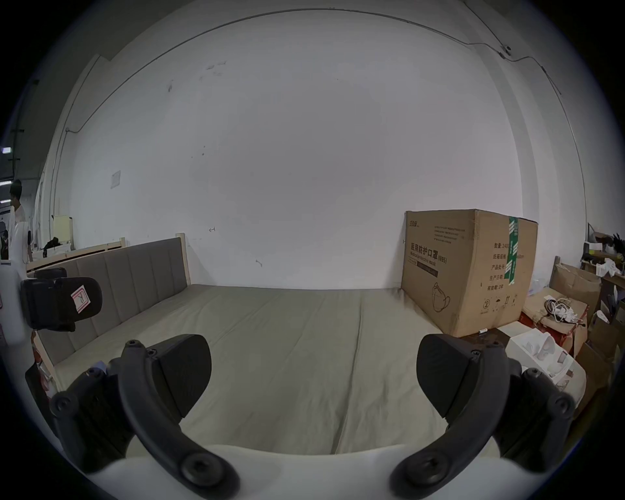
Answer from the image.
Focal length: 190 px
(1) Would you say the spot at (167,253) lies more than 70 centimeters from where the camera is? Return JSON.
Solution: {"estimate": true}
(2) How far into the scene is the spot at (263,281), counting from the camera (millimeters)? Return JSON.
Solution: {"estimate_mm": 1175}
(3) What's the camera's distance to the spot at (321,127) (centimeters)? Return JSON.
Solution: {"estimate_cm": 99.3}
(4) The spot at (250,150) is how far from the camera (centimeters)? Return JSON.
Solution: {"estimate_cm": 103.8}
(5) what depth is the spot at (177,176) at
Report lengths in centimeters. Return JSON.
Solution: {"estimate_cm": 108.4}
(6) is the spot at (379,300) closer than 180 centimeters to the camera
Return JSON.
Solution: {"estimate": true}
